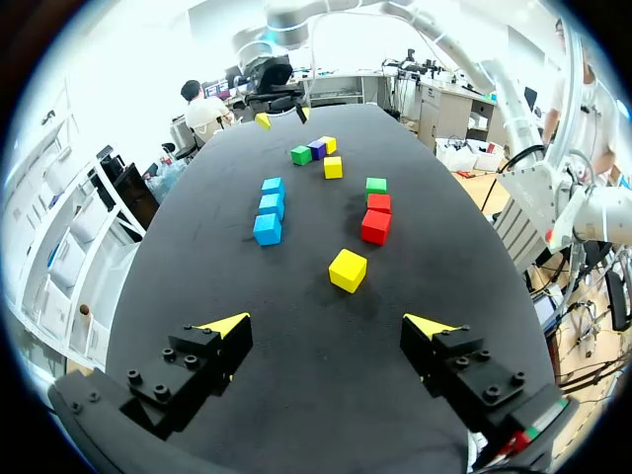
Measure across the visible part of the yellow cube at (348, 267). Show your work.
Physical span ≈ 4.0 cm
Opposite edges: (338, 286), (356, 254)
Span in the image = √((356 − 338)² + (286 − 254)²) = 37 px
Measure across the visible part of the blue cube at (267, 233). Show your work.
Physical span ≈ 4.2 cm
Opposite edges: (267, 214), (267, 245)
Span in the image = 245 − 214 = 31 px
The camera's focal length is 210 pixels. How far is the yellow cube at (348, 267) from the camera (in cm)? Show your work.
Depth = focal length × physical span / span in the image = 210 × 4.0 / 37 = 22.7 cm
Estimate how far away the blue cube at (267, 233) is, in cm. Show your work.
Depth = focal length × physical span / span in the image = 210 × 4.2 / 31 = 28.5 cm
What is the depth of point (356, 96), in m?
2.238
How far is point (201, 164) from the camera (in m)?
0.513
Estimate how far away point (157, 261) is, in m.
0.287
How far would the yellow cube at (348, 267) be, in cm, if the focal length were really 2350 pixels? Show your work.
Depth = focal length × physical span / span in the image = 2350 × 4.0 / 37 = 254.1 cm
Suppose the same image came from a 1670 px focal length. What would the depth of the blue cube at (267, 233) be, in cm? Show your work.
Depth = focal length × physical span / span in the image = 1670 × 4.2 / 31 = 226.3 cm
